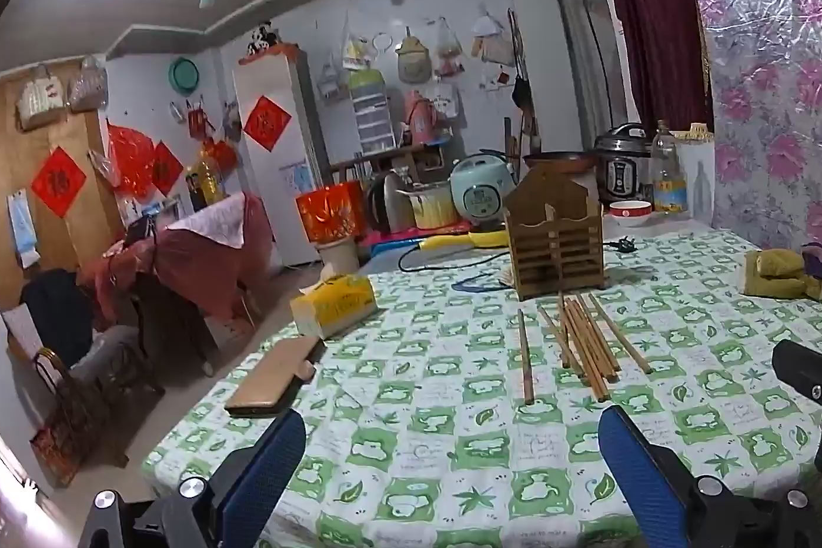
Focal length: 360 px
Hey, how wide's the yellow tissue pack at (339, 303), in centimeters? Maybe 8.3 cm.
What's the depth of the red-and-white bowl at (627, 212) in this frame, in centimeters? It's about 86.6 cm away.
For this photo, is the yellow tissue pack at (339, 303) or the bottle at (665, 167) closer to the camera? That would be the yellow tissue pack.
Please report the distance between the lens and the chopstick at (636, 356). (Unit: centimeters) Depth: 35.1 cm.
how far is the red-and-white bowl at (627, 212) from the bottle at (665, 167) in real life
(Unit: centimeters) Looks like 20.9 cm.
